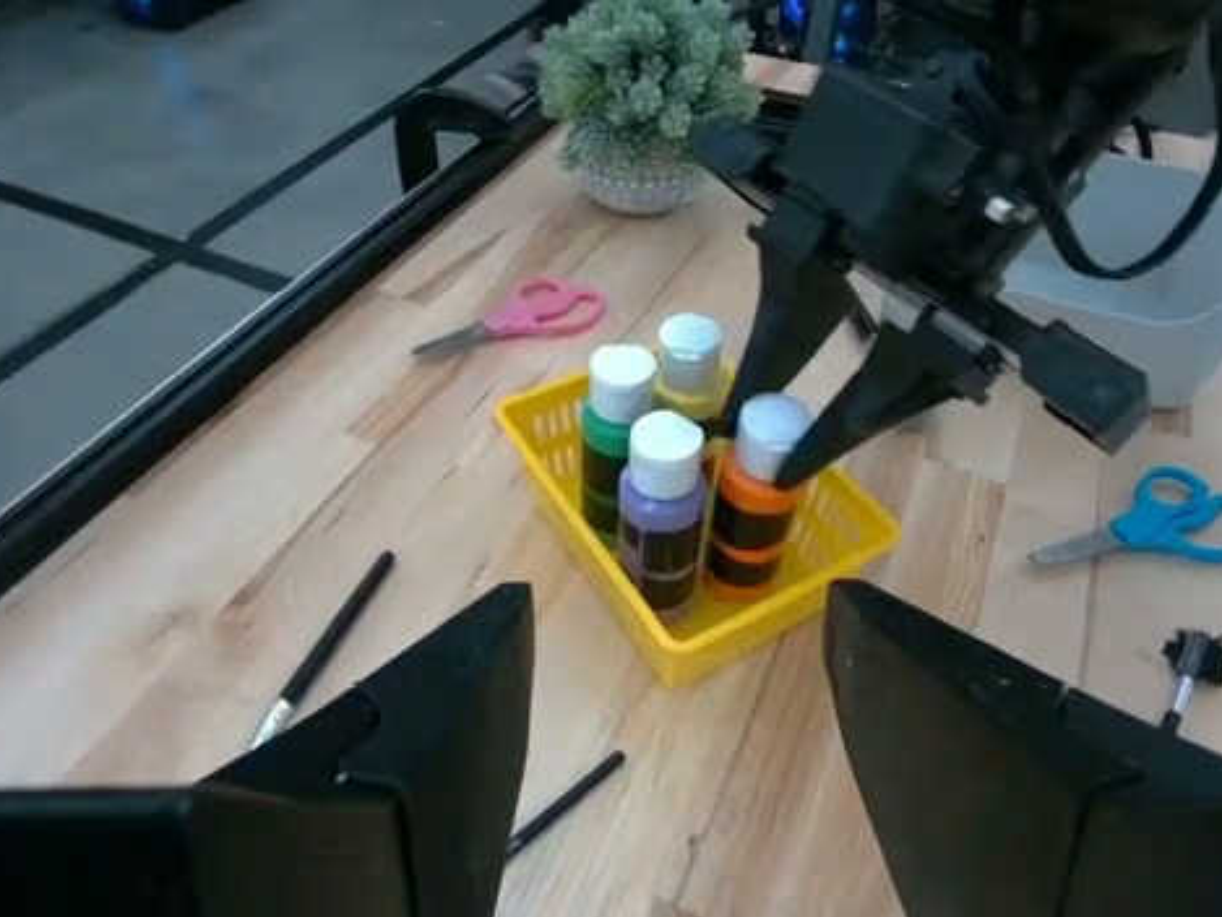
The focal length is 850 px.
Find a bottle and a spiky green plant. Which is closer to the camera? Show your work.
Bottle: at (665, 485), depth ≈ 30.8 cm
Spiky green plant: at (642, 61), depth ≈ 51.5 cm
Comparison: 30.8 < 51.5
Closer to the camera: bottle
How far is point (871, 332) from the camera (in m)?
0.518
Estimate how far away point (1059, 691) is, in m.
0.074
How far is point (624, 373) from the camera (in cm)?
33.3
